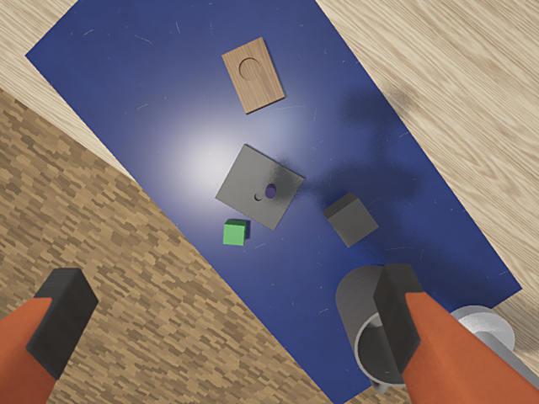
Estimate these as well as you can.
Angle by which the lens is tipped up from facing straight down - 11 deg
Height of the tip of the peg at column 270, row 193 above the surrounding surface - 3.8 centimetres
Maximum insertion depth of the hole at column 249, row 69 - 0.6 centimetres
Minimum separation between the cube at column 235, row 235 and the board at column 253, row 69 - 13.2 centimetres
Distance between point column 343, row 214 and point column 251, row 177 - 11.8 centimetres
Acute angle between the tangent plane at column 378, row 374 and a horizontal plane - 90 deg
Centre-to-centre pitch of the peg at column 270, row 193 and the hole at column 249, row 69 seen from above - 13.9 centimetres
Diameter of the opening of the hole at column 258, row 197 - 1.0 centimetres
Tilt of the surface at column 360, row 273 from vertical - 0 deg
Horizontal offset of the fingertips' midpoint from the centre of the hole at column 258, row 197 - 2.0 centimetres
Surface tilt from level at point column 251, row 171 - 0 deg
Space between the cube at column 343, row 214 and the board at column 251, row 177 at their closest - 4.2 centimetres
